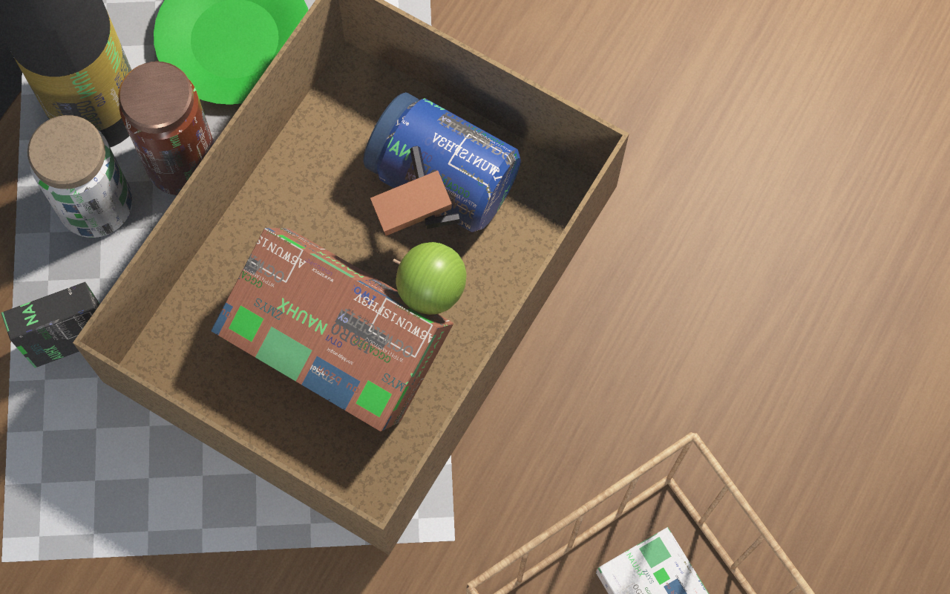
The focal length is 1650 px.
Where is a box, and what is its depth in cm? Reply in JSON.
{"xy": [331, 327], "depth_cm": 139.5}
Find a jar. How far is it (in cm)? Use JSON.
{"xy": [79, 176], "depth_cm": 138.9}
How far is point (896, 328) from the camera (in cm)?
148.9
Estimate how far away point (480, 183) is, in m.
1.438
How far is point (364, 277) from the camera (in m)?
1.427
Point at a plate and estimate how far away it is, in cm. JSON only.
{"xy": [224, 41], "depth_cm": 156.9}
